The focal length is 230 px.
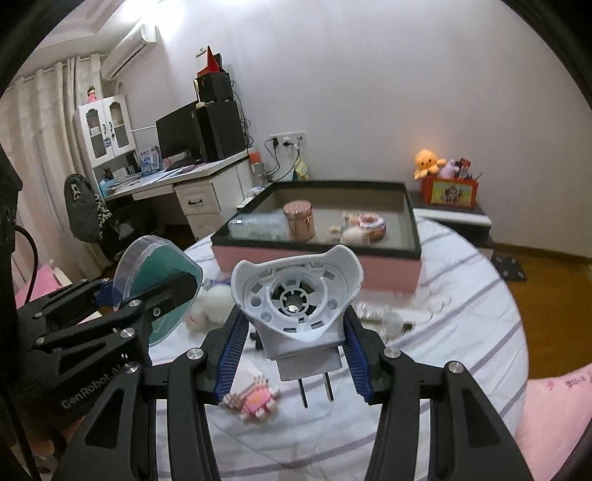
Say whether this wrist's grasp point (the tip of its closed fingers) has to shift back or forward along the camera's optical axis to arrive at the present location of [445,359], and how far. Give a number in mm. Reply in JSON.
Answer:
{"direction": "forward", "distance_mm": 27}

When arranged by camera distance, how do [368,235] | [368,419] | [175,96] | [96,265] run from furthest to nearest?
[96,265] → [175,96] → [368,235] → [368,419]

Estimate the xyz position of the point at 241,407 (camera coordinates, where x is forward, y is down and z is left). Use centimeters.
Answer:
(15.2, 12.5, 4.0)

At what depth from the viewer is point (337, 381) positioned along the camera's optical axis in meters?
0.170

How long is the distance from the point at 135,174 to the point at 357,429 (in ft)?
8.761

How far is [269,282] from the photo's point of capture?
0.330ft

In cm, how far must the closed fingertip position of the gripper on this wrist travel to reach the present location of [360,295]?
14.4

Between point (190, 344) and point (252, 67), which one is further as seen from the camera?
point (252, 67)

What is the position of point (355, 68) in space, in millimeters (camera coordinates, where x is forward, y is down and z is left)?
(931, -1039, -358)

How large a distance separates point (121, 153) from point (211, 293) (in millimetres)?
2379

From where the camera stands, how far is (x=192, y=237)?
2.003 m

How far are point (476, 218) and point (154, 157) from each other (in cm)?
249.0

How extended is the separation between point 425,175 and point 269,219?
3.470 feet

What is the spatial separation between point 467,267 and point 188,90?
196.7 cm

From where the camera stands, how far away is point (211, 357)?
0.240ft

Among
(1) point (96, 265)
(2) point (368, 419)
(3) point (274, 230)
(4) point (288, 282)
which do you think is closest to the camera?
(4) point (288, 282)

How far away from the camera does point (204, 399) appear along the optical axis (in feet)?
0.202

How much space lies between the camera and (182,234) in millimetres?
2106

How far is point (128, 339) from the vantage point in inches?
2.49

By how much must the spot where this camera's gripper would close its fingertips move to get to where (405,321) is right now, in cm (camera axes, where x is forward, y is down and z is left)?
(7.4, 3.3, -11.5)

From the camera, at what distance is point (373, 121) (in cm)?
108.9

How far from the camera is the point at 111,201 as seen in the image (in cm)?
154.7

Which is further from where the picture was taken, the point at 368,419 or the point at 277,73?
the point at 277,73

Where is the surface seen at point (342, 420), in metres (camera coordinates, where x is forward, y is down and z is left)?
(0.139, 0.129, -0.040)

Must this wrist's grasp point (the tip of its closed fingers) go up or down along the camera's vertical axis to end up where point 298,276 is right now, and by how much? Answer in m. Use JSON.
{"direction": "up", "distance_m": 0.026}

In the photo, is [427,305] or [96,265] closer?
[427,305]
